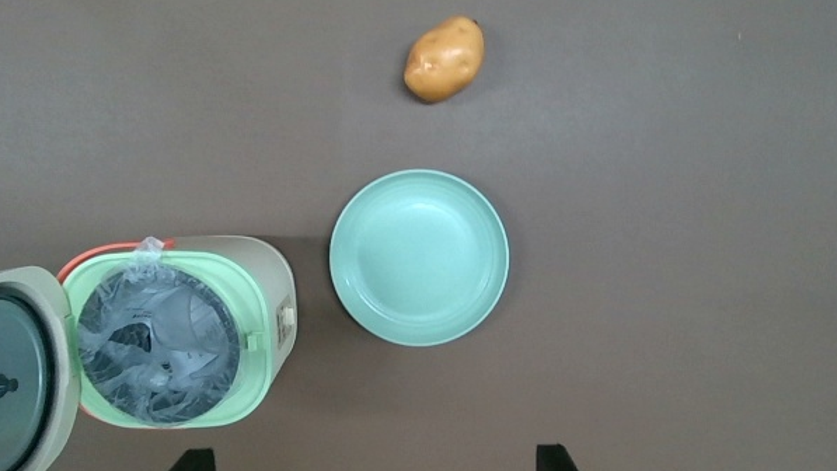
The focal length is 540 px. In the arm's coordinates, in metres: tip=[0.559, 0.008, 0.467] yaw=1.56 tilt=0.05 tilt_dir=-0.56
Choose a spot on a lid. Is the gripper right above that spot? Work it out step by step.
Lid: pixel (10, 396)
Spot straight below the gripper: (419, 232)
Offset right in the picture ≈ -0.309 m
Offset up in the picture ≈ -0.089 m
Picture right, in the arm's axes = (cos(yaw), sin(yaw)) = (cos(1.56), sin(1.56)) = (0.011, 1.000)
Picture up, in the arm's axes = (-sin(yaw), cos(yaw)) = (-1.000, 0.011)
Move = offset right × picture right + offset up × picture up = -0.309 × (0.011, 1.000) + (-0.089) × (-1.000, 0.011) = (0.086, -0.310) m
Goal = tip + move = (0.559, 0.008) + (0.086, -0.310) = (0.645, -0.302) m
Length of the move = √(0.086² + (-0.310)²) = 0.322 m
Lined up (within 0.02 m)? 0.322 ≥ 0.02, so no
